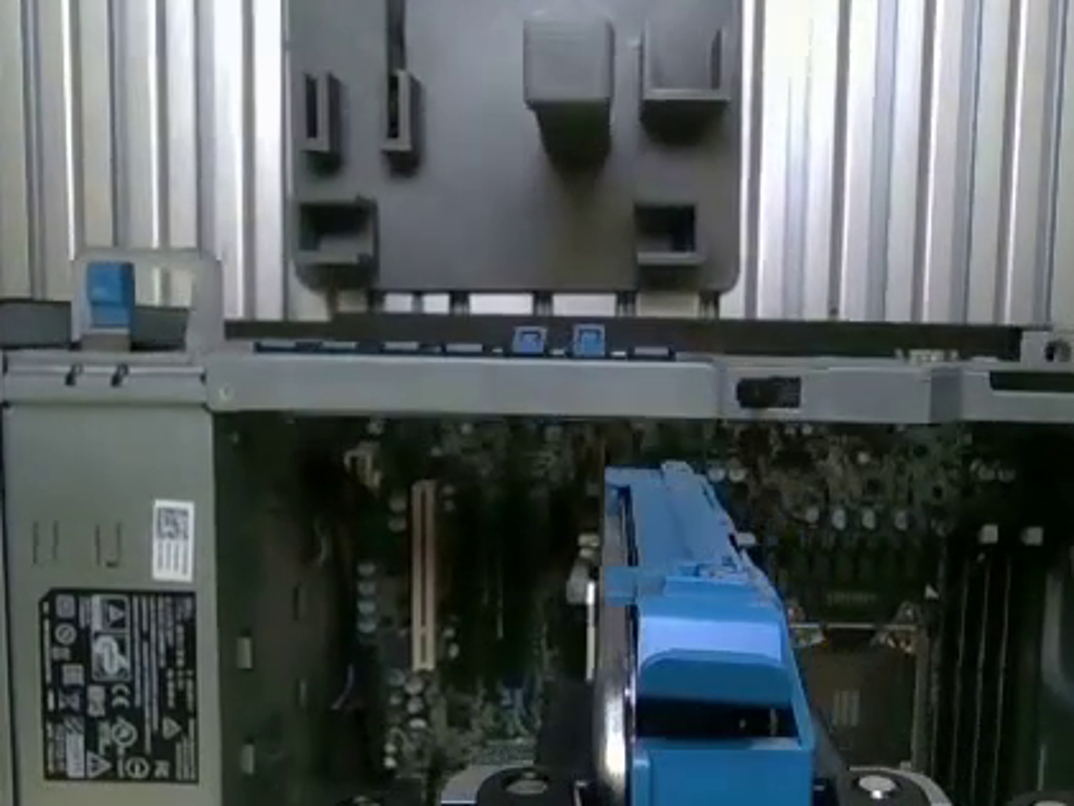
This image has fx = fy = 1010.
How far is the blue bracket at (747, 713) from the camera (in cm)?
12.4
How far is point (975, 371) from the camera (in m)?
0.326
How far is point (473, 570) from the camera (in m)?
0.464
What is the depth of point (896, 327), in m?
0.464
